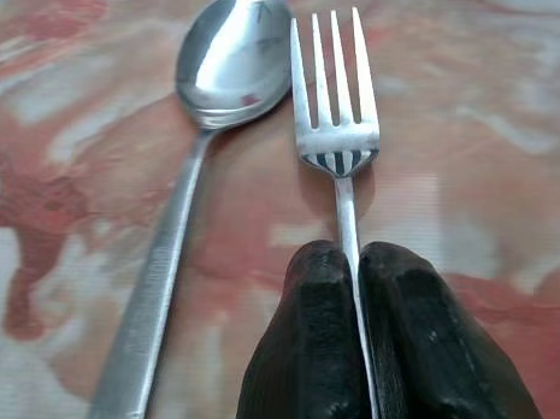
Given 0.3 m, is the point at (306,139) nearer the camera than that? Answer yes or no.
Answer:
yes
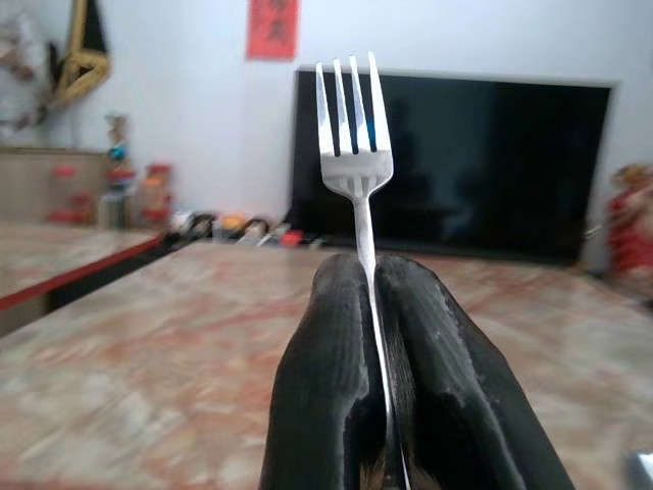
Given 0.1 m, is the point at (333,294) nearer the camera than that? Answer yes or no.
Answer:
yes
